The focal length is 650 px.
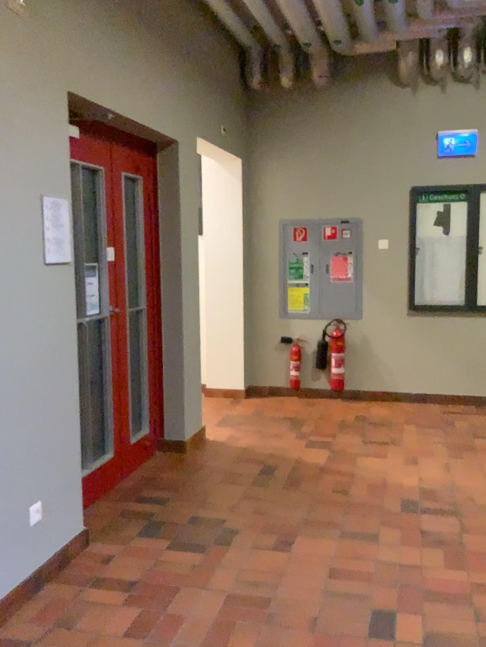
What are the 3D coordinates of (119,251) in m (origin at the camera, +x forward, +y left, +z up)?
(4.13, 0.79, 0.46)

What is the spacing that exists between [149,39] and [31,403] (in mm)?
2387

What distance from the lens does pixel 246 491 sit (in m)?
3.89

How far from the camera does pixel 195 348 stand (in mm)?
4731

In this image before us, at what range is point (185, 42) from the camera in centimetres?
454

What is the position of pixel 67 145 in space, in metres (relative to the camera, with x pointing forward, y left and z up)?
(3.21, 0.87, 0.88)

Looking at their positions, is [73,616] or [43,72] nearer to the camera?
[73,616]

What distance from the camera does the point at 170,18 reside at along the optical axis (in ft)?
14.0

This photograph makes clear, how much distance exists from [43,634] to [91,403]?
156 centimetres

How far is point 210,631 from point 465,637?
3.13 ft

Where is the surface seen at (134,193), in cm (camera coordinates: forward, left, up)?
(430, 72, 86)

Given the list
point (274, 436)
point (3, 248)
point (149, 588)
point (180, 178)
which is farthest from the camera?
point (274, 436)

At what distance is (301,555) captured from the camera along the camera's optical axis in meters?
3.08

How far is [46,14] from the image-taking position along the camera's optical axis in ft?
9.19

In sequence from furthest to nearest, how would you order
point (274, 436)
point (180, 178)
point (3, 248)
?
point (274, 436) → point (180, 178) → point (3, 248)

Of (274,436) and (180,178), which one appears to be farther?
(274,436)

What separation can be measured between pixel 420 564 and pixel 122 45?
3.06 metres

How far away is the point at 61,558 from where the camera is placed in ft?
9.92

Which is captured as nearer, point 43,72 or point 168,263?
point 43,72

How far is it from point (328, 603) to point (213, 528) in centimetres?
89

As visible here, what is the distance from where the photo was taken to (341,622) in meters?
2.54

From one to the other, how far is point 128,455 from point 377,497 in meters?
1.60

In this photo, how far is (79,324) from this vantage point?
3708 mm
